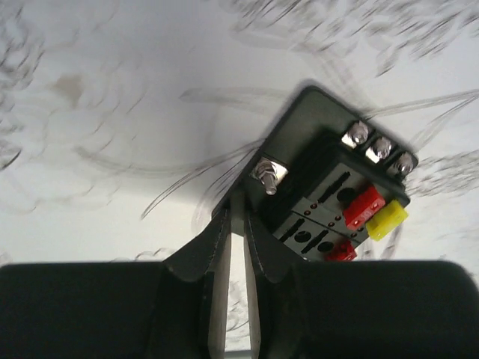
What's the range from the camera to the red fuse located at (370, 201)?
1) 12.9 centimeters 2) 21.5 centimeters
1)

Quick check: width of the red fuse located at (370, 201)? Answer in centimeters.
1.1 centimeters

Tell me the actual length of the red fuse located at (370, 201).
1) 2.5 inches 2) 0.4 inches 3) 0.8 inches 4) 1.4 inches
3)

